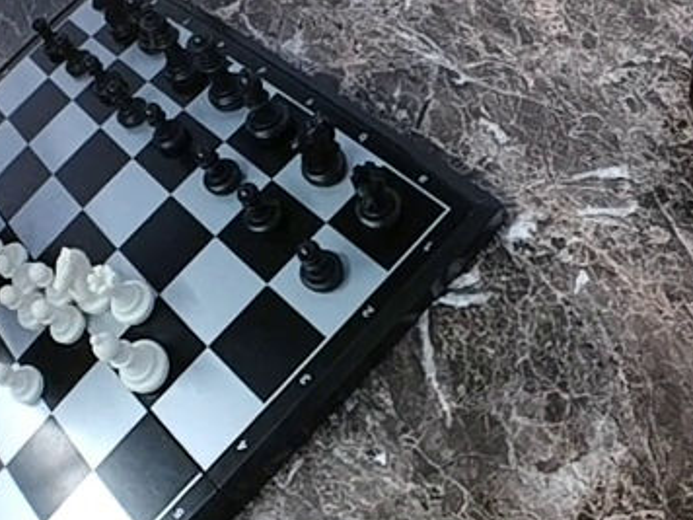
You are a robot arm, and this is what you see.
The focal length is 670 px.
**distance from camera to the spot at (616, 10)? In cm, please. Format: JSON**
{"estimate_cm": 28.3}

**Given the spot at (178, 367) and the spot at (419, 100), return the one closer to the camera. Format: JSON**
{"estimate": "spot at (178, 367)"}

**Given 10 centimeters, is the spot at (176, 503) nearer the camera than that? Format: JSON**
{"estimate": false}

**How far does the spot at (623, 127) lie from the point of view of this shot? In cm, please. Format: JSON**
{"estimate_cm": 25.6}

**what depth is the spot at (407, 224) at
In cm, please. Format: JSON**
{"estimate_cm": 24.2}

